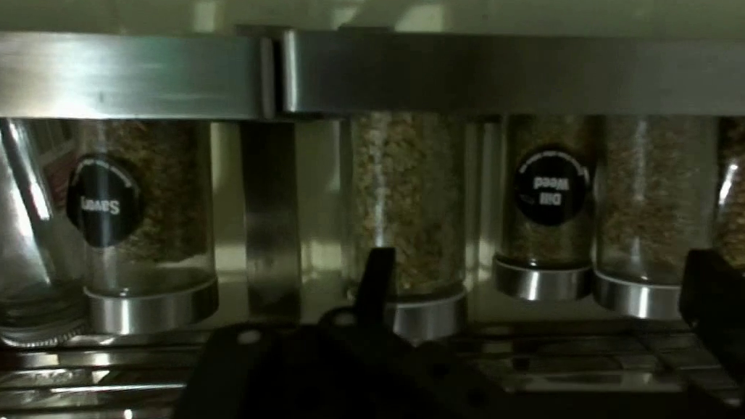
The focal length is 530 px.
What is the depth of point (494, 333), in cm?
26.4
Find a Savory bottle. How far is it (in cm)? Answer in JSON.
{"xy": [155, 199], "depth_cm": 17.6}
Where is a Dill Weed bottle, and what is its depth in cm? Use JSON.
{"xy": [547, 235], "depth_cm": 21.1}
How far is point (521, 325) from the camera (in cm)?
26.7
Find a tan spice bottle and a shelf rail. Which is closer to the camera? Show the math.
Tan spice bottle: pixel (655, 199), depth ≈ 19.0 cm
Shelf rail: pixel (549, 76), depth ≈ 16.6 cm
Compare the depths: 16.6 < 19.0
Closer to the camera: shelf rail
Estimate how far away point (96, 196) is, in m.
0.173
